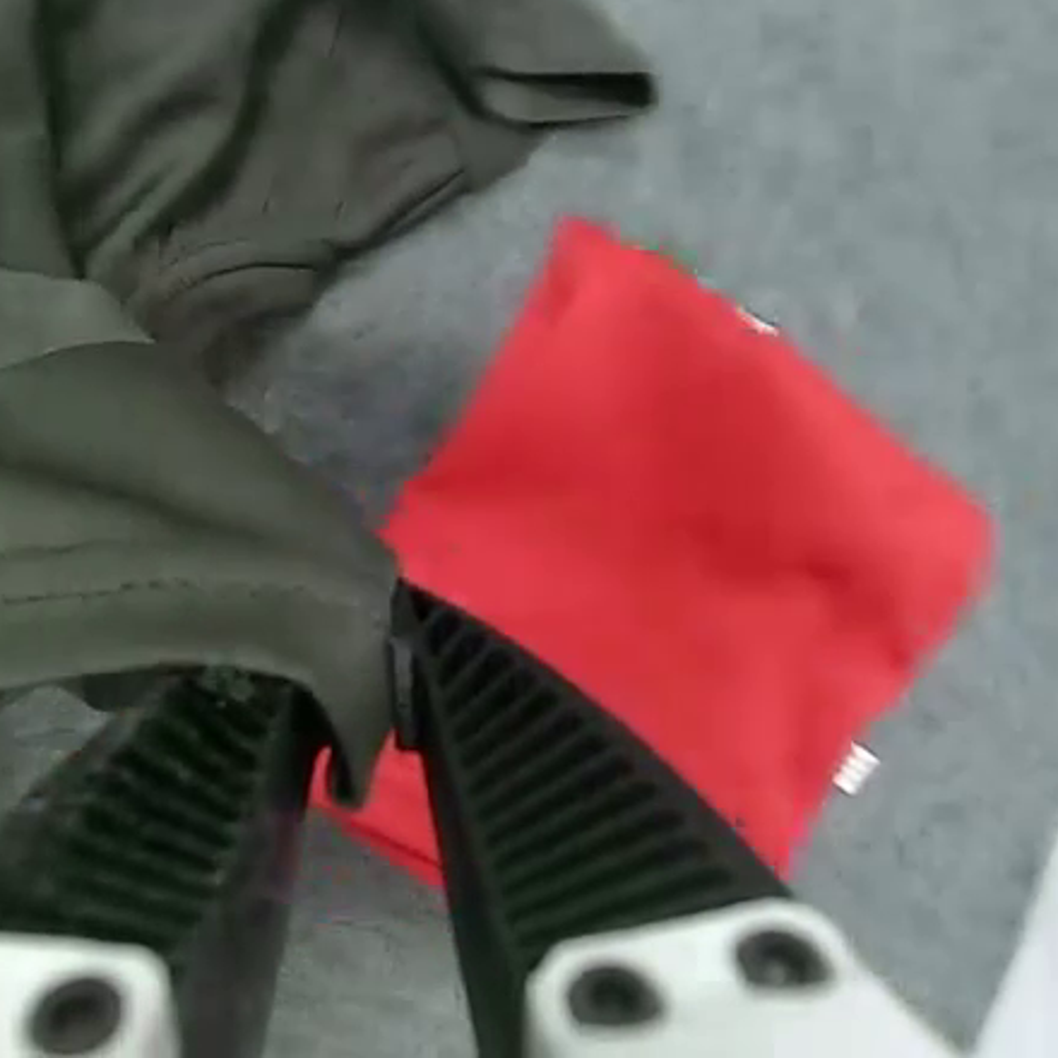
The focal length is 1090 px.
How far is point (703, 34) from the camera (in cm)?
37.5
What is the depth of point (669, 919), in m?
0.083
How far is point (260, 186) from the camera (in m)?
0.307
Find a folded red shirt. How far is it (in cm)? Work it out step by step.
Pixel: (684, 532)
Endpoints: (488, 373), (898, 696)
Span in the image = √((898 − 488)² + (696 − 373)²) = 522 px
True span ≈ 14.5 cm
Depth = focal length × true span / span in the image = 1090 × 14.5 / 522 = 30.3 cm
